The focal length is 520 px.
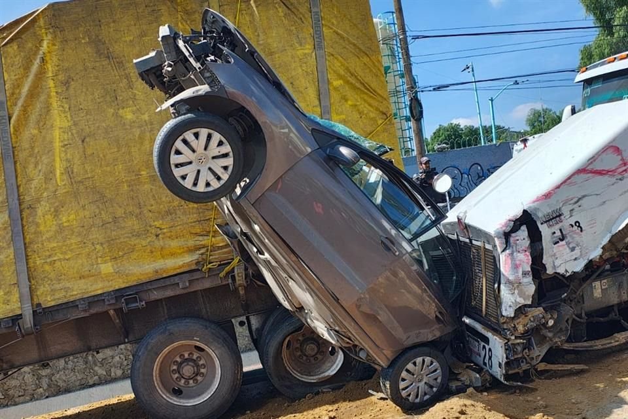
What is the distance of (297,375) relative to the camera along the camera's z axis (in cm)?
505

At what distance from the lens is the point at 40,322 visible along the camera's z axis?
4.66 m

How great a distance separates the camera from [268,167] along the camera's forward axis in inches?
143

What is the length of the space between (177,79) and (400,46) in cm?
899

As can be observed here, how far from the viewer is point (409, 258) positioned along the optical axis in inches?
157

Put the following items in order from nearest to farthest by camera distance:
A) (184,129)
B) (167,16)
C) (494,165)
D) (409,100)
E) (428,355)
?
(184,129) < (428,355) < (167,16) < (409,100) < (494,165)

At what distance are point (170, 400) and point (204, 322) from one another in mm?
752

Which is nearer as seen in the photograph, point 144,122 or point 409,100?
point 144,122

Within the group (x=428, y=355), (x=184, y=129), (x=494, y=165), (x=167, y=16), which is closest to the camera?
(x=184, y=129)

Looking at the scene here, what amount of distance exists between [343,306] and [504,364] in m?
1.32

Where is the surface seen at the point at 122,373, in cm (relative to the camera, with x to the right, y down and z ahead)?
(-202, 173, 549)

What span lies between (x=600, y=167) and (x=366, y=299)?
209 cm

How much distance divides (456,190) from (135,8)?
1233 cm

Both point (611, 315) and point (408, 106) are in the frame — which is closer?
point (611, 315)

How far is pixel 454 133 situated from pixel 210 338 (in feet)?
209

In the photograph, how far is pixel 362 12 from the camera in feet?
17.9

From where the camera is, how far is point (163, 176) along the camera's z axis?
336 cm

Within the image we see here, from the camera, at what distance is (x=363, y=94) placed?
5453mm

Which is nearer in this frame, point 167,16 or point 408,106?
point 167,16

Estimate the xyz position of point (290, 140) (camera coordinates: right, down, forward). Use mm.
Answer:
(-169, -488, 3684)

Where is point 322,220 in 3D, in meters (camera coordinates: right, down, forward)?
(0.06, 0.08, 3.78)

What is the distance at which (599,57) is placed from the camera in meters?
21.6

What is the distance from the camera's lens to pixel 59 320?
471cm
